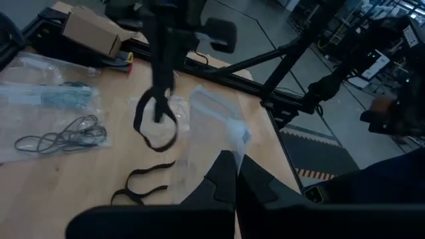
Q1. Relative to the camera, is pixel (102, 75) nearer than pixel (257, 61)? True or false?
A1. true

Q2. Relative to the camera, is pixel (141, 188) nearer than pixel (227, 98)? True or false?
A2. true

Q3. Relative to the camera, is pixel (115, 147) nearer than pixel (277, 26)? True or false?
A3. true

Q4. How long would a straight line from pixel (227, 98) to pixel (277, 26) be, in millimeters? No need to be exact. Tell me briefly.
A4. About 5080mm, straight-line.

Q5. What's the distance to pixel (27, 46) from the camera position, in millimeters? No need to be exact. Tell me briefly.
A5. Roughly 495mm from the viewpoint.

